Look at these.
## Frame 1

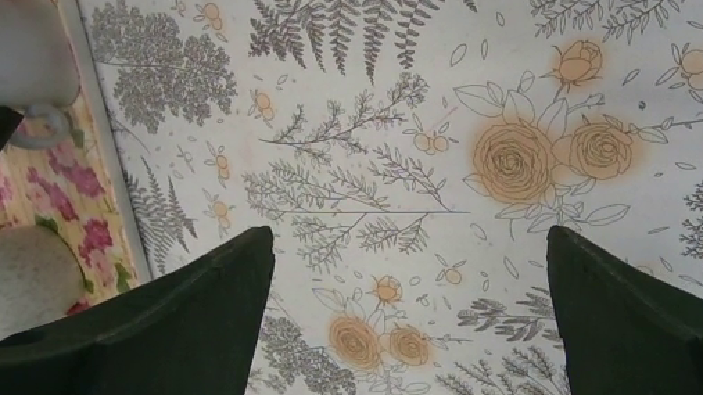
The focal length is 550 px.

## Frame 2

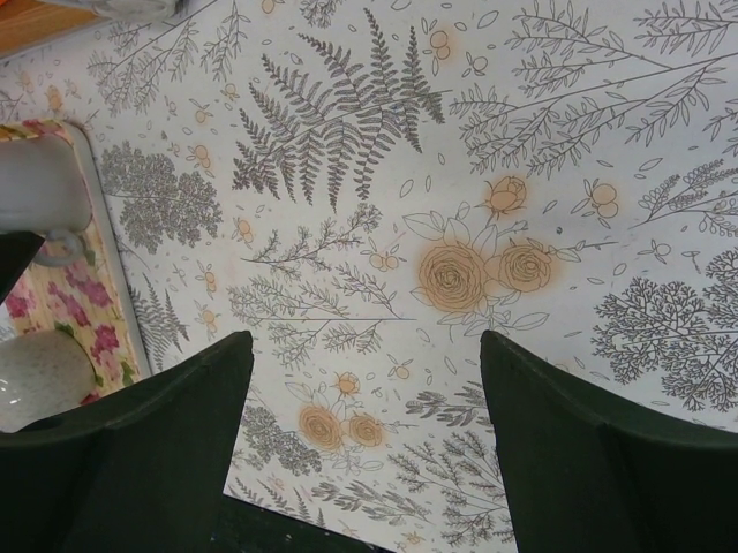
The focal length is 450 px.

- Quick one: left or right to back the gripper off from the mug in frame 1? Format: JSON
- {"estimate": "right"}
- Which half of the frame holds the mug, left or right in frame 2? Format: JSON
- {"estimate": "left"}
